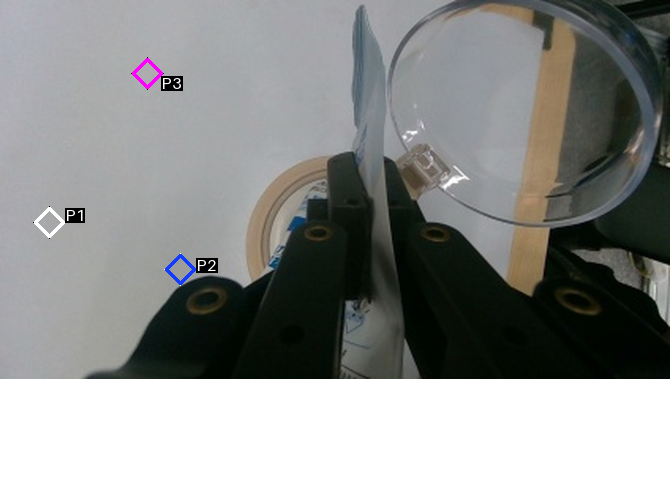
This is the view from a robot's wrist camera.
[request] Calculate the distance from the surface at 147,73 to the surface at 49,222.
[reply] 11.7 centimeters
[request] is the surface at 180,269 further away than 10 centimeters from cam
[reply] Yep
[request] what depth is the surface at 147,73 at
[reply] 24.1 centimeters
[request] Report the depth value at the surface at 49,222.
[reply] 21.6 centimeters
